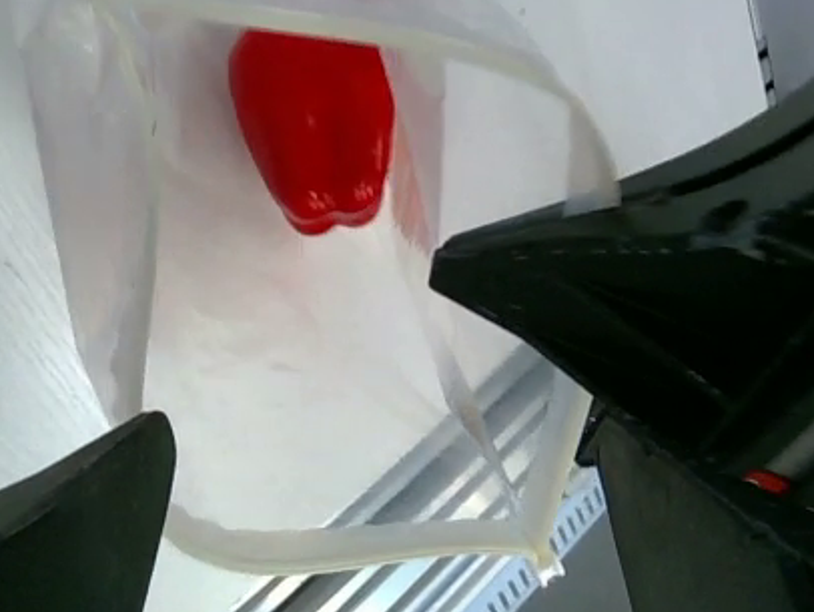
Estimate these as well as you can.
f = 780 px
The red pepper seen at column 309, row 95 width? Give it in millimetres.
approx. 65 millimetres
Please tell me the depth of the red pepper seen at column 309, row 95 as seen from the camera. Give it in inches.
approx. 12.9 inches
